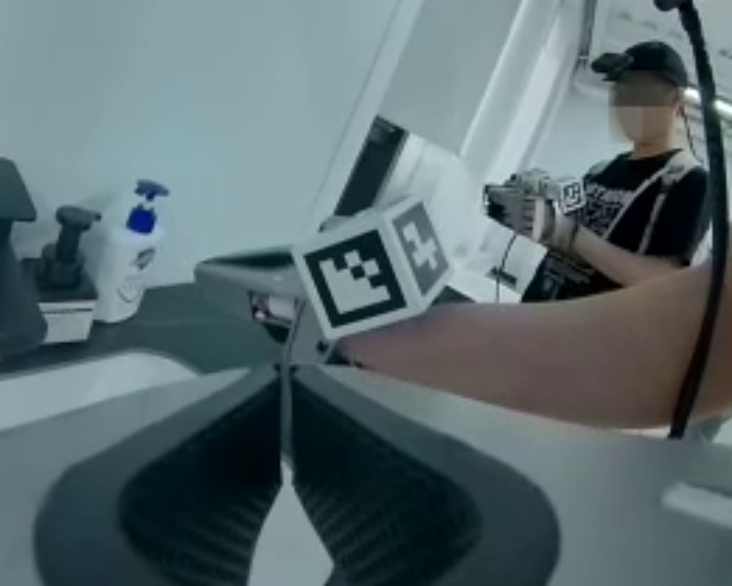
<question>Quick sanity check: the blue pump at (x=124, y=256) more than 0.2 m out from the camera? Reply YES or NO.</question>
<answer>YES</answer>
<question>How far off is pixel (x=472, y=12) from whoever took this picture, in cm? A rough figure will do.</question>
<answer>~139 cm</answer>
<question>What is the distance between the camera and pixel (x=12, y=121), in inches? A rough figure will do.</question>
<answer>~11 in</answer>
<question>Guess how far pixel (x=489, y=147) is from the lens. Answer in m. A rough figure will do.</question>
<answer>~2.20 m</answer>
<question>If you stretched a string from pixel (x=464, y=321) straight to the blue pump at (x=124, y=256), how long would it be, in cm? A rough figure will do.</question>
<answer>~35 cm</answer>
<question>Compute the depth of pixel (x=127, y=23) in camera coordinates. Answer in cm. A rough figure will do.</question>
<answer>~32 cm</answer>
